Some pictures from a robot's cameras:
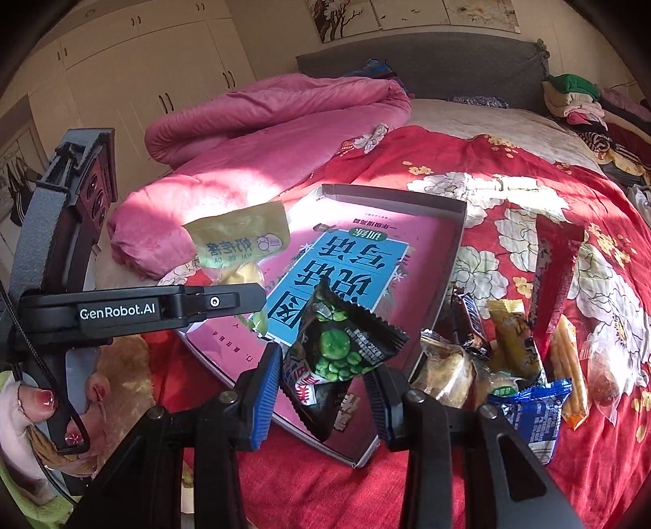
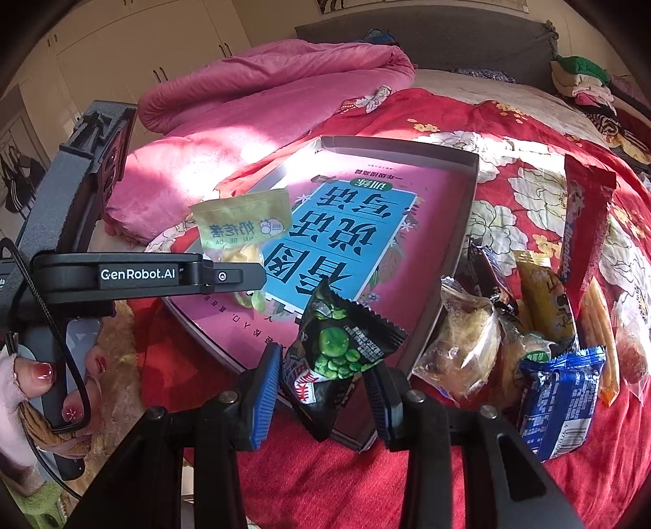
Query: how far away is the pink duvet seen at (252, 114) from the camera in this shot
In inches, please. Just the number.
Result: 15.6
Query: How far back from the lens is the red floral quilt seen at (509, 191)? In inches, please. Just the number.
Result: 8.2
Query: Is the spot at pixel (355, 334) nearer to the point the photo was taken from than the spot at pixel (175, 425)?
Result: no
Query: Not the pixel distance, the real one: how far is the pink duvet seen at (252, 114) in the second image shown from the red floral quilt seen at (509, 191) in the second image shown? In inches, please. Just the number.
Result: 18.1
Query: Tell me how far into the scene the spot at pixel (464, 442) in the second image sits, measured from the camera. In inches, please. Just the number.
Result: 2.4
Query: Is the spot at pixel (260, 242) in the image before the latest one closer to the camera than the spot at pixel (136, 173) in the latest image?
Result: yes
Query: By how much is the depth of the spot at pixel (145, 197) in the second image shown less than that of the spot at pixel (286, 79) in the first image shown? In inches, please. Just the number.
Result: 15.8
